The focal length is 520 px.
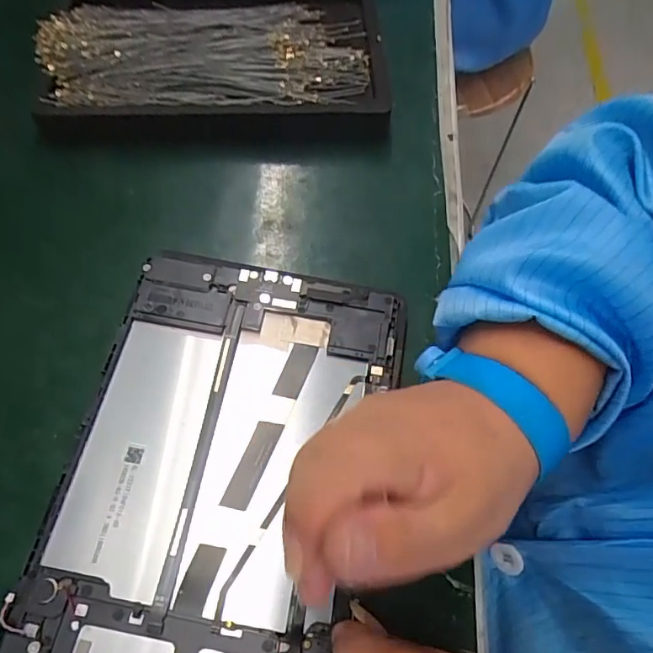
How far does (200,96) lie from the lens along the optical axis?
15.02 inches

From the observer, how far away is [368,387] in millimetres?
273

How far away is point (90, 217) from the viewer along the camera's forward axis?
335 millimetres

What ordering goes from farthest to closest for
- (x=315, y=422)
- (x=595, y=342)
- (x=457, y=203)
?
(x=457, y=203) > (x=315, y=422) > (x=595, y=342)

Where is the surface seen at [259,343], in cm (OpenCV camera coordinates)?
(-3.7, 1.0, 28.3)

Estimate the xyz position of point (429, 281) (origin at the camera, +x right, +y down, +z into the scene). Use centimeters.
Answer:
(6.4, -2.7, 33.1)

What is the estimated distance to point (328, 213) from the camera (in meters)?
0.359

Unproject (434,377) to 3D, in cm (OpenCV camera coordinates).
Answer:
(4.7, 2.3, 22.7)

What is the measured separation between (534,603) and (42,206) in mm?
383

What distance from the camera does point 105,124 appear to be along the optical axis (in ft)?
1.162

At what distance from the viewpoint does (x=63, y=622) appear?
20.3cm

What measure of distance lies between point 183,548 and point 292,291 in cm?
14.9

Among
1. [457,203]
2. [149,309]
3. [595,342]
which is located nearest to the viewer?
[595,342]

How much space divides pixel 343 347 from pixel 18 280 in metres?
0.206

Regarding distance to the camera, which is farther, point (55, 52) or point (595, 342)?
point (55, 52)

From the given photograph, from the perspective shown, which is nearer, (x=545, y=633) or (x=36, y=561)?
(x=36, y=561)

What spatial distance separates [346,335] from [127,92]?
0.818 ft

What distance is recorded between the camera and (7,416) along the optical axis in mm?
266

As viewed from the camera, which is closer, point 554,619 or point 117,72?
point 554,619

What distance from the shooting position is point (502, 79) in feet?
3.194

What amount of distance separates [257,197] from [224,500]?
8.28 inches

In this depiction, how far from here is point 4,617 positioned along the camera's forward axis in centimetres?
19.9

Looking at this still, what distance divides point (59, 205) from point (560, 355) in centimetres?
31.0
